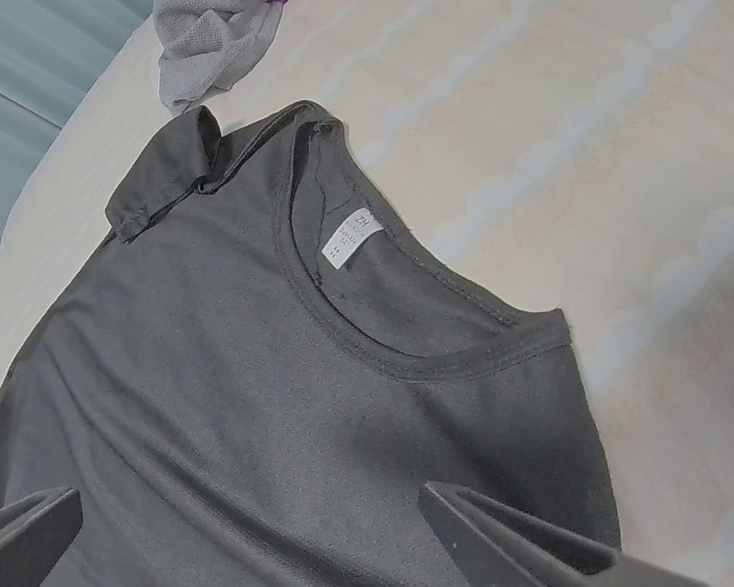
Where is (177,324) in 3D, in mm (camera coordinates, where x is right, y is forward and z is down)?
(-127, 227, 21)

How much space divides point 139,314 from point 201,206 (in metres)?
0.100

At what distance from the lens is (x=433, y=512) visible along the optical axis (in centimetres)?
9.0

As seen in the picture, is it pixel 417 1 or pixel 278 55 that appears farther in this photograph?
pixel 278 55

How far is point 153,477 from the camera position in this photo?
0.187 m

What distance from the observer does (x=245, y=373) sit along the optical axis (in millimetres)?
190

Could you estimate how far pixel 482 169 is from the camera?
175mm

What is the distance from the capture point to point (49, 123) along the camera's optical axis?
107.9 centimetres

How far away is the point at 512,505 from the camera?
4.61 inches

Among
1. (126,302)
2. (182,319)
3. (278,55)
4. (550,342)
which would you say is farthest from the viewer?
(278,55)

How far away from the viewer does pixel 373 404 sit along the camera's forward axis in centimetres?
15.6

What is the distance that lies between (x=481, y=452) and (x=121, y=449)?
230 mm

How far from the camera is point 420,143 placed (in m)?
0.196

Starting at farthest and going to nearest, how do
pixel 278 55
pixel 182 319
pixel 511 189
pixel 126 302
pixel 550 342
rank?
pixel 278 55
pixel 126 302
pixel 182 319
pixel 511 189
pixel 550 342

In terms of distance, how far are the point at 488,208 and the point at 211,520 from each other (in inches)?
8.00

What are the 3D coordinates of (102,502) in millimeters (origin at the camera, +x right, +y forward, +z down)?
(-182, 197, 157)

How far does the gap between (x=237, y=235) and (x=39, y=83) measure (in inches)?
62.22

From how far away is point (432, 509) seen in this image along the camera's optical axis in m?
0.090

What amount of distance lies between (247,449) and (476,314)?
12.5cm

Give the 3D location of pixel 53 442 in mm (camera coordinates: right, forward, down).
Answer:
(-291, 251, 149)

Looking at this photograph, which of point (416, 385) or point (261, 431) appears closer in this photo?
point (416, 385)

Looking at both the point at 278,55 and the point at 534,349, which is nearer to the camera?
the point at 534,349

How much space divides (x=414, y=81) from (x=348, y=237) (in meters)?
0.110
